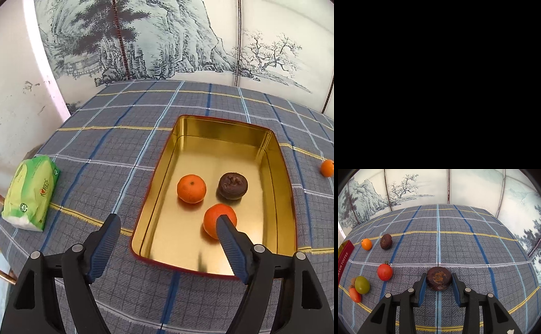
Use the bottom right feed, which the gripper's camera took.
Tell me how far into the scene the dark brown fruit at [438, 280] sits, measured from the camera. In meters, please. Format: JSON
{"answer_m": 0.103}
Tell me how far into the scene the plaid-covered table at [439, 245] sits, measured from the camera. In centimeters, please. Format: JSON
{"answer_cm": 17.7}
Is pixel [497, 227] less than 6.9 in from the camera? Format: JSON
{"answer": false}
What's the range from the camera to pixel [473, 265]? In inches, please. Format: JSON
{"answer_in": 5.6}
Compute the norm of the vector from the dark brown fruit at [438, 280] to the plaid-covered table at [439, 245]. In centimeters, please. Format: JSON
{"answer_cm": 9.3}
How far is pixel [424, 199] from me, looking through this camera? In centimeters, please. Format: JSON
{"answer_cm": 47.2}
